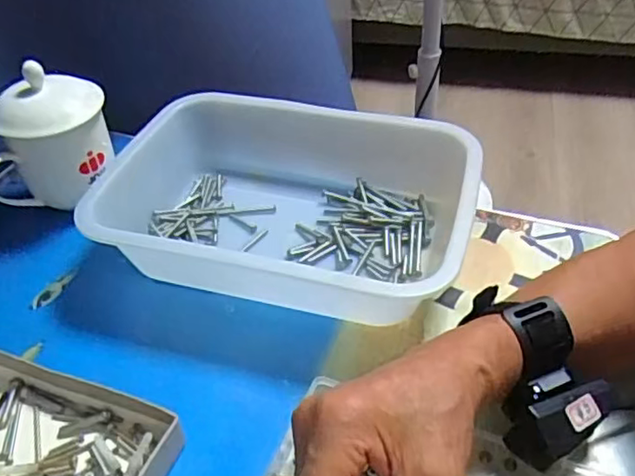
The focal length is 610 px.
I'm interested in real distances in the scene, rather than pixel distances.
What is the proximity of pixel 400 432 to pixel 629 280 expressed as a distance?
192 millimetres

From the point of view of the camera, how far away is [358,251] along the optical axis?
0.506 meters

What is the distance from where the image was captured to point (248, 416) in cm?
40.6

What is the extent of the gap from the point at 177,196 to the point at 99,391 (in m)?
0.216

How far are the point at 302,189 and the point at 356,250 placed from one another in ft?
0.323

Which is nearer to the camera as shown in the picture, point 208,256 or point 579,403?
point 579,403

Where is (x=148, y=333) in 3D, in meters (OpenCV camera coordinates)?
(-0.127, 0.072, 0.459)

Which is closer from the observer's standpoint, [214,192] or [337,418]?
[337,418]

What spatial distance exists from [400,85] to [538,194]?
1.856 feet

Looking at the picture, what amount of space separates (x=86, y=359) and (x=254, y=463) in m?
0.154

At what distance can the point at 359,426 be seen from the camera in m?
0.262

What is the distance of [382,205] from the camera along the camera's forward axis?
21.37 inches

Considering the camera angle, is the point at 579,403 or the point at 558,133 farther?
the point at 558,133

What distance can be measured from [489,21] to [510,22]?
0.050 metres

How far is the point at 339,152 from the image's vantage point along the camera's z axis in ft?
1.814

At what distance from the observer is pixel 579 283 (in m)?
0.372

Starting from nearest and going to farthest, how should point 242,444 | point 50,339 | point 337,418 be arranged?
point 337,418
point 242,444
point 50,339

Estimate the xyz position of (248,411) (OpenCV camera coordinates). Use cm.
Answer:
(-4.7, 11.6, 40.9)

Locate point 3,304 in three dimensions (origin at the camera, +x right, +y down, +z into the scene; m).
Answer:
(-0.252, 0.053, 0.489)

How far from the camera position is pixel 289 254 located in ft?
1.650

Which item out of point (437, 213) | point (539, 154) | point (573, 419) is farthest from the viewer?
point (539, 154)

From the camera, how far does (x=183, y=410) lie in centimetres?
41.2

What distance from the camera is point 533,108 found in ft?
5.144
